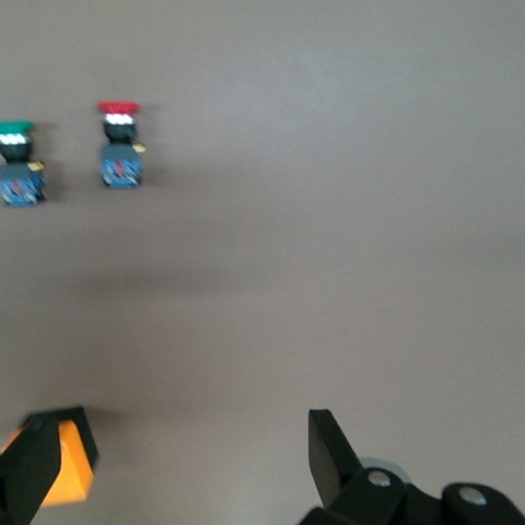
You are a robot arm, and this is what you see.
Q: Moving the toy figurine at (121, 148) only sideways to close the gap with the green-capped button at (16, 164), does it go right or left?
1) left 2) right
A: 1
Q: If I put my fingers on the left side of the green-capped button at (16, 164), from the camera's view, are they between the green-capped button at (16, 164) and the toy figurine at (121, 148)?
1) yes 2) no
A: 2
